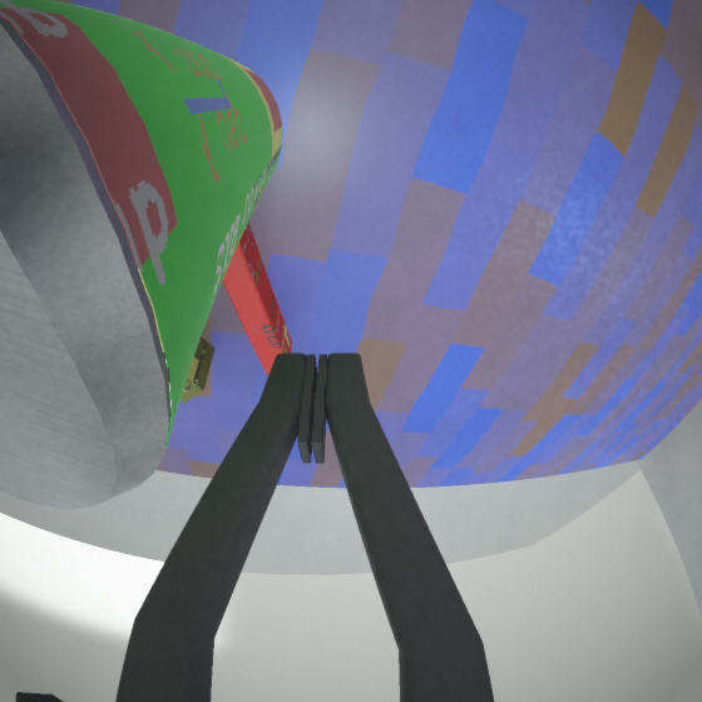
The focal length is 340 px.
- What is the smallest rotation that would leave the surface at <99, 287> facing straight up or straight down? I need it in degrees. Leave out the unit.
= 45
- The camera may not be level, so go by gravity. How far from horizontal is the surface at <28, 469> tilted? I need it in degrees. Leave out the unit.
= 0
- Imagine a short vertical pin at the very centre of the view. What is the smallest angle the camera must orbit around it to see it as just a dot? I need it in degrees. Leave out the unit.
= 42
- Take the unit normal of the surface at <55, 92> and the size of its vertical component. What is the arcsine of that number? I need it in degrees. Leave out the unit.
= 5
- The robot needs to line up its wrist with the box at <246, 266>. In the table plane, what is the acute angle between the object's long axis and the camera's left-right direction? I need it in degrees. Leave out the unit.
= 80
